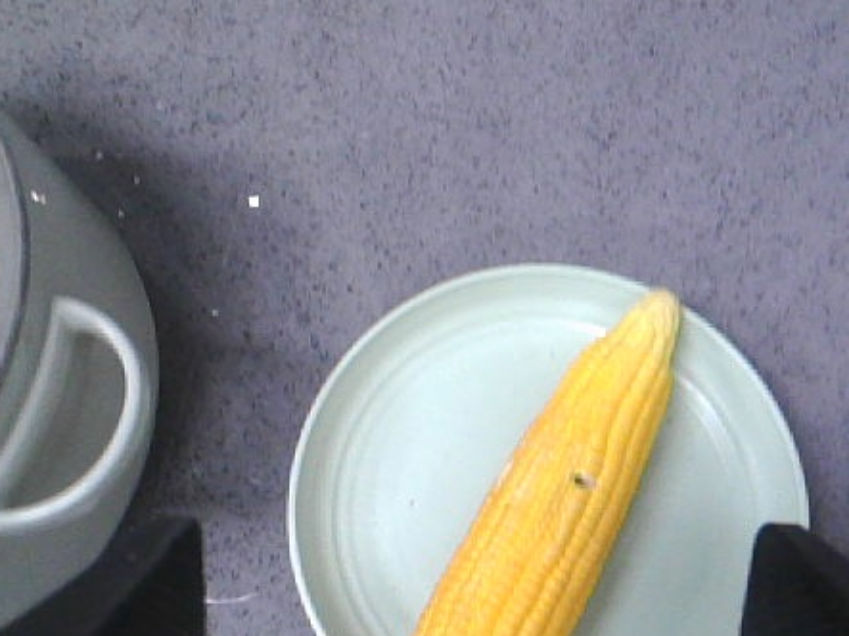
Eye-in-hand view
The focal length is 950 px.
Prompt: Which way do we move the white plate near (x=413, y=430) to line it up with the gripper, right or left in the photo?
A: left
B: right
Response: B: right

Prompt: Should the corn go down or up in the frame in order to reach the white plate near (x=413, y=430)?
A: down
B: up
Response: B: up

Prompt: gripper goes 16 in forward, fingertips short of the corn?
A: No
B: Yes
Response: A: No

